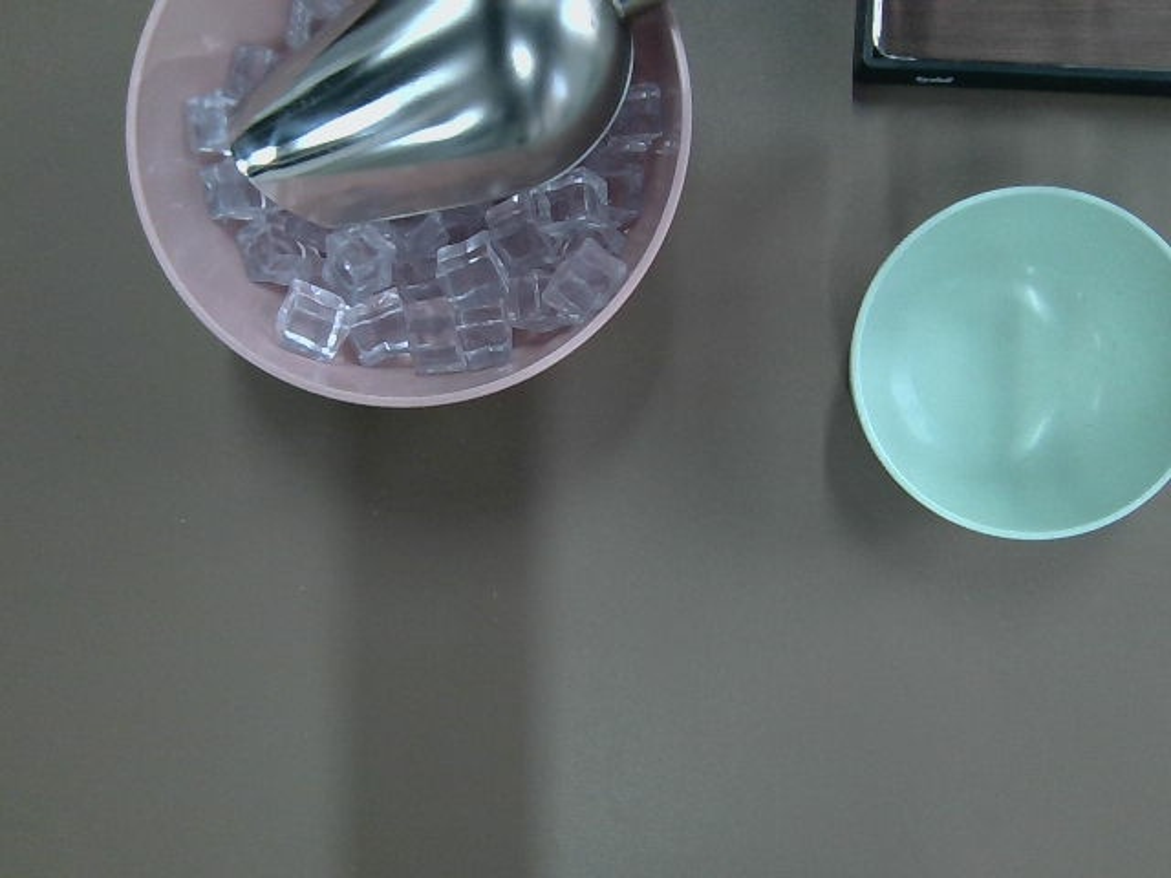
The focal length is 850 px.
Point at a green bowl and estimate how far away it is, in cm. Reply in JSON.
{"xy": [1010, 352], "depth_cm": 37.4}
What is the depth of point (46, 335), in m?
0.401
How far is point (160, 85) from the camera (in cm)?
31.1
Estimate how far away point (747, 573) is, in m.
0.385
